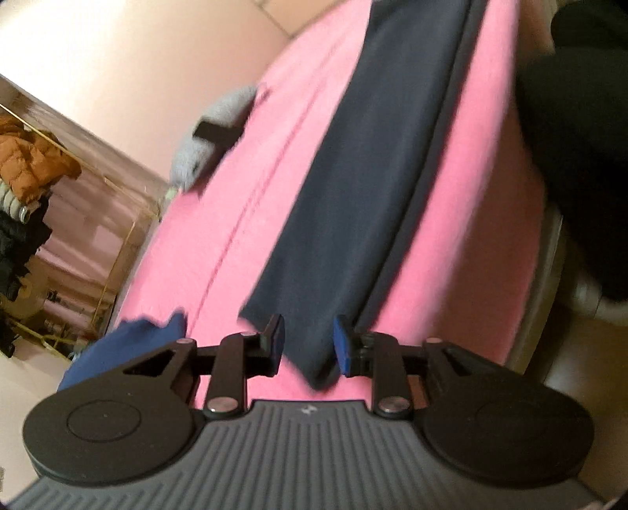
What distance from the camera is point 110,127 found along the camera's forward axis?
3.297ft

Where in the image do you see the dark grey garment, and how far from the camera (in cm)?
(353,204), 24.7 cm

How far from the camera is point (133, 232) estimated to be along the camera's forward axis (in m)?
1.522

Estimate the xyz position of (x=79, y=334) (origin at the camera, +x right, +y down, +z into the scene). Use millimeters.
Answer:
(-1489, 505, 1354)

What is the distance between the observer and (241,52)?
1.271 meters

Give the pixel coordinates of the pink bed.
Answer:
(236, 220)

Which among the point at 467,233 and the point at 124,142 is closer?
the point at 467,233

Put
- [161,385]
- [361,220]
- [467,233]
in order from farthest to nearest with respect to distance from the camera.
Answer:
1. [361,220]
2. [467,233]
3. [161,385]

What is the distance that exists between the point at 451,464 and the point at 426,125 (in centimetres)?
24.7

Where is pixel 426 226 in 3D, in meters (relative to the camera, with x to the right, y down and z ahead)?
(0.080, -0.020, 0.191)

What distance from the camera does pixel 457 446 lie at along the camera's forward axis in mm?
43

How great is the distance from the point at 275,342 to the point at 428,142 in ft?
0.663

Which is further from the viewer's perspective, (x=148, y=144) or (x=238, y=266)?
(x=148, y=144)

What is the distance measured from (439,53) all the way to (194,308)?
50.3 centimetres

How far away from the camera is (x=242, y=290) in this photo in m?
0.347

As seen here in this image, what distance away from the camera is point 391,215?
0.675 ft

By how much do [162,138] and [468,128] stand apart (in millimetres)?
1367

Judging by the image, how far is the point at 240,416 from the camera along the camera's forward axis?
2.27 inches

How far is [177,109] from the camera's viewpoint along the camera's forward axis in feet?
3.863
